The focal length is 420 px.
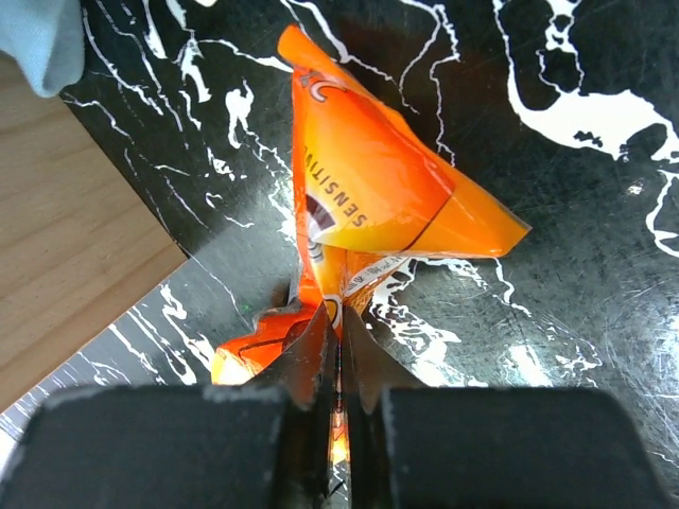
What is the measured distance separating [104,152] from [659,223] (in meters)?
0.201

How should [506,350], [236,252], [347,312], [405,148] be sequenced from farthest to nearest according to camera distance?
1. [236,252]
2. [506,350]
3. [347,312]
4. [405,148]

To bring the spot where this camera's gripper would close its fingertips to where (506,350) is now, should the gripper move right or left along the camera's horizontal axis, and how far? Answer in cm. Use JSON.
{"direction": "right", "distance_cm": 6.0}

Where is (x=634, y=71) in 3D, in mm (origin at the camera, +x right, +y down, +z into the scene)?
(64, -41, 90)

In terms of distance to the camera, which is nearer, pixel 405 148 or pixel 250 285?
pixel 405 148

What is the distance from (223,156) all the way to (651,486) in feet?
0.490

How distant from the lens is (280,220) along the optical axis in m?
0.158

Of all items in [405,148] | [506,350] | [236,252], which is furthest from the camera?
[236,252]

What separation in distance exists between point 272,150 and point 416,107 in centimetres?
5.2

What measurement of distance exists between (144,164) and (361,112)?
0.116 metres

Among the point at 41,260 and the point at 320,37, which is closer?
the point at 320,37

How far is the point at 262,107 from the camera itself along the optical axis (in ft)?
0.437

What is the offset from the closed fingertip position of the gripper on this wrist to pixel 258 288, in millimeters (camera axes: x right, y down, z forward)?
(-37, -6, 38)

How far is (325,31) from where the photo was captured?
11.2 centimetres

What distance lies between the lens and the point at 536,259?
0.124 meters

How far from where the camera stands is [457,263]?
0.136m

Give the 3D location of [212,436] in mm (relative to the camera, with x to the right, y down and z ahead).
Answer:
(-11, 15, 36)

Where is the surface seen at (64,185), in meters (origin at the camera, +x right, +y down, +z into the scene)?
(-0.111, -0.029, 0.163)

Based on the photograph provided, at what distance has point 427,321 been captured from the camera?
0.156 m

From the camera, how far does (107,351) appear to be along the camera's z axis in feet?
1.000

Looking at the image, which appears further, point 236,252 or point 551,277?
point 236,252

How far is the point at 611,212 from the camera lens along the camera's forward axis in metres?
0.108

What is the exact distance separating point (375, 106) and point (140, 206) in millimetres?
131

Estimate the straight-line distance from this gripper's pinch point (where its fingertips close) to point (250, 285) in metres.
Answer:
0.057

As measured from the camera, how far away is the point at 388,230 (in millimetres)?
97

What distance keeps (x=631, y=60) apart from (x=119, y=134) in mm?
173

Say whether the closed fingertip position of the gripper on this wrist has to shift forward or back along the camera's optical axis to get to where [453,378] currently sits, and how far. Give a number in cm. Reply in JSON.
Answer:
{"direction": "forward", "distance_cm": 1.9}
